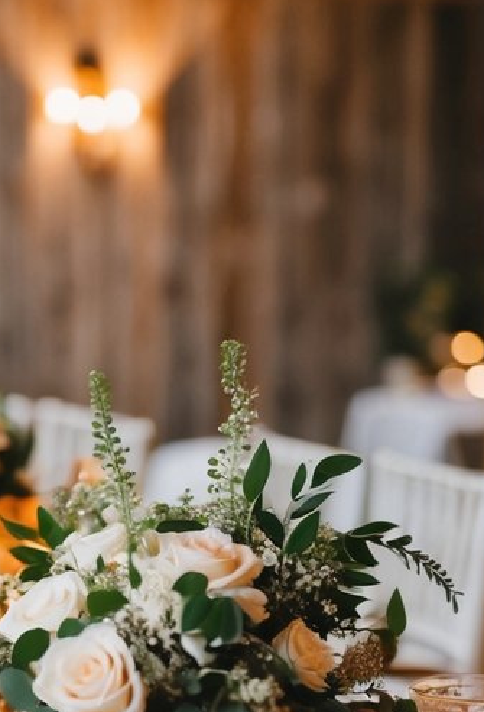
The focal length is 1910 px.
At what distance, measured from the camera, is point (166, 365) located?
784 cm

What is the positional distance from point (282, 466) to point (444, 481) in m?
0.39

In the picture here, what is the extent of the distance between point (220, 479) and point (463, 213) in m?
7.07

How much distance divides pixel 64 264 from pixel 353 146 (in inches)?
53.3

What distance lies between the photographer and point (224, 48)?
7.81 meters

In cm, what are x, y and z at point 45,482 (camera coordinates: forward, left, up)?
(338, 35, -22)

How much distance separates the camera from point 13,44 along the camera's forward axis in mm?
7665

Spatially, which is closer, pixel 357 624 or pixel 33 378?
pixel 357 624

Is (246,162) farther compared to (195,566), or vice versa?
(246,162)

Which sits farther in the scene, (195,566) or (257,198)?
(257,198)

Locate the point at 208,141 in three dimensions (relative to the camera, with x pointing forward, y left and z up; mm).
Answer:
(7865, 137, 875)

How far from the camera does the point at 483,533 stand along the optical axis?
2.92 meters

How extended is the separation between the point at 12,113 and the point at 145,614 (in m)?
6.62

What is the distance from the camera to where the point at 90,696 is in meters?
1.17

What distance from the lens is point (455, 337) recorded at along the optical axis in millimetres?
7708

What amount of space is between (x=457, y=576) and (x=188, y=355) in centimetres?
489

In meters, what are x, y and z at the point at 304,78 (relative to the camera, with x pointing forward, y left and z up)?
(8.07, -0.26, 1.15)

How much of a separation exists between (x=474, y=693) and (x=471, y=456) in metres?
4.89

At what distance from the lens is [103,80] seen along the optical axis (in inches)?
304

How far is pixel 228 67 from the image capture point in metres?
7.80

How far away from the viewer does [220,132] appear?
7.88m
